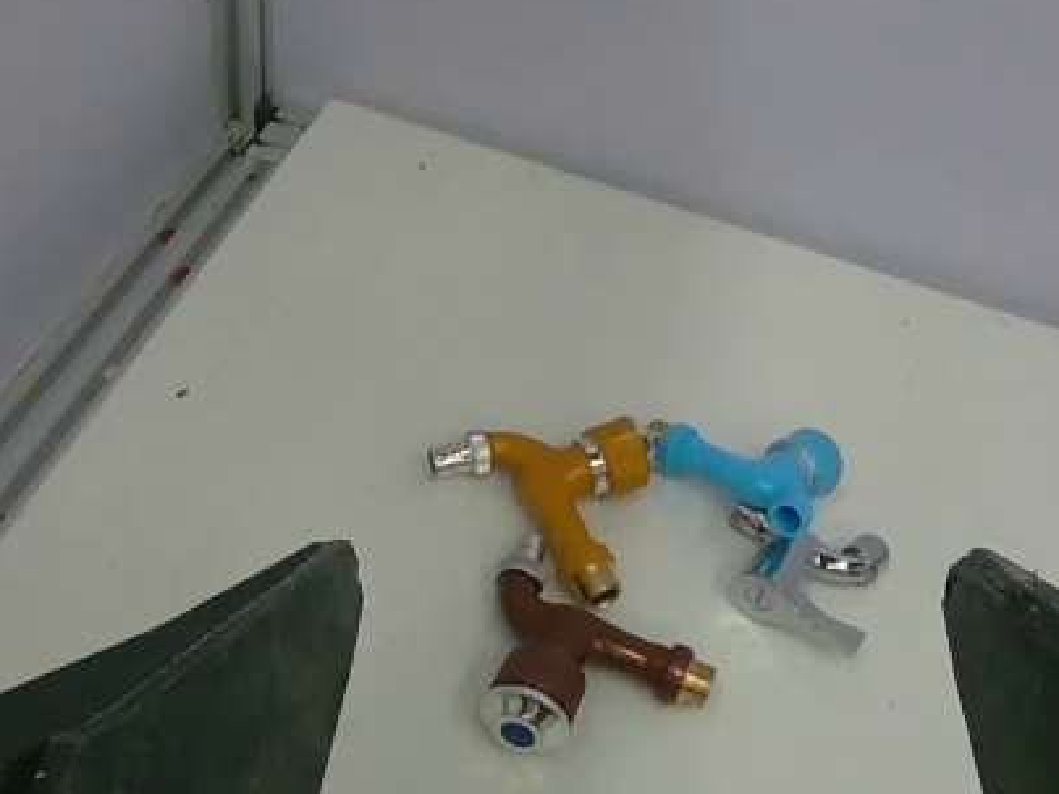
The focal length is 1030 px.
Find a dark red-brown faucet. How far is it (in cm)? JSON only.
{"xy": [530, 706], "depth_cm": 41.9}
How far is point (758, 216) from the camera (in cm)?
72.5
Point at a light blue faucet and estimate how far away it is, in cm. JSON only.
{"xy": [798, 470], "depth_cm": 52.4}
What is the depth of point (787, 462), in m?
0.526
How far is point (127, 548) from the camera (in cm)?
44.8
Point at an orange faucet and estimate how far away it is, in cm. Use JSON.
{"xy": [606, 462], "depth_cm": 51.1}
